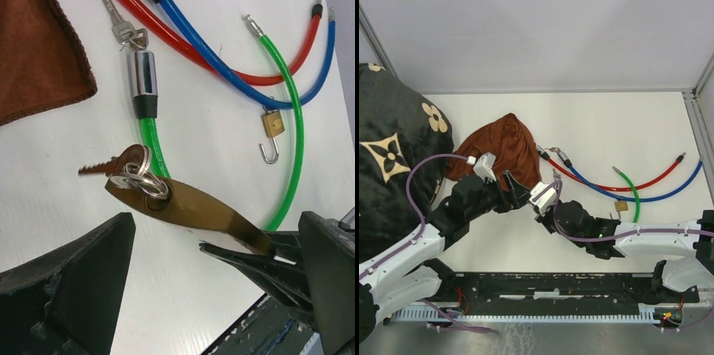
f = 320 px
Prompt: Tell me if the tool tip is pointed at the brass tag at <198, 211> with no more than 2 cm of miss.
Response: yes

